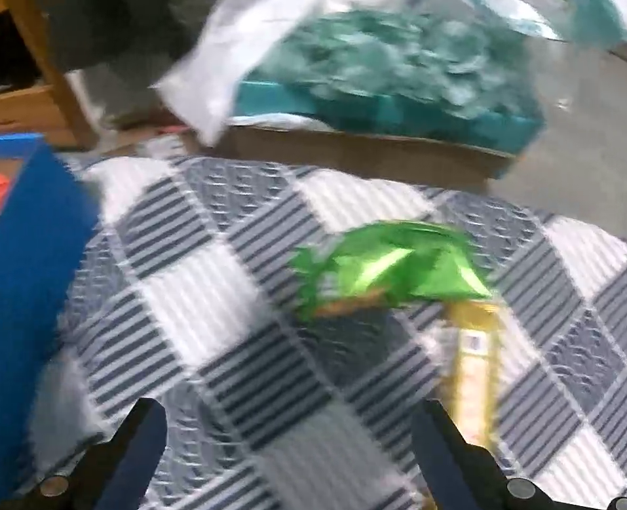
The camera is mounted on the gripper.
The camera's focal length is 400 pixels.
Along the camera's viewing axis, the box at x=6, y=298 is 20.7 centimeters out.
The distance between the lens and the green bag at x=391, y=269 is 24.2 centimeters.
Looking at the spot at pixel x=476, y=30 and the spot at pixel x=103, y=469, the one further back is the spot at pixel x=476, y=30.
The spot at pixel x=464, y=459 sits 8.0 centimeters from the camera.
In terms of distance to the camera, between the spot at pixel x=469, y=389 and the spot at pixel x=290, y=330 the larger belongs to the spot at pixel x=290, y=330.
